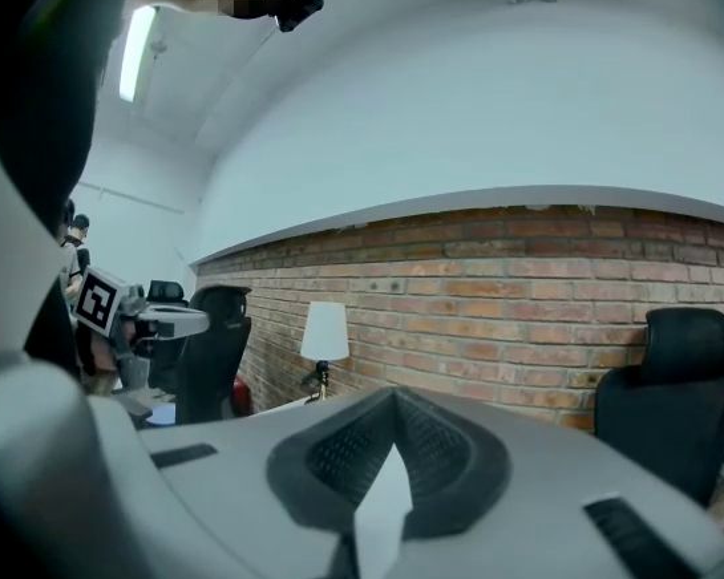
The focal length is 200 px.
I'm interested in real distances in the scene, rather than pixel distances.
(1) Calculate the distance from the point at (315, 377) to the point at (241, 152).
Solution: About 2269 mm.
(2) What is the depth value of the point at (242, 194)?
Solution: About 1355 mm.
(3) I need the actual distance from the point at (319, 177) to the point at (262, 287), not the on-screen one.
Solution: About 780 mm.
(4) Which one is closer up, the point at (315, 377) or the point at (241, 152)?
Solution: The point at (315, 377).
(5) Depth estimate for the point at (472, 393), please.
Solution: About 490 mm.
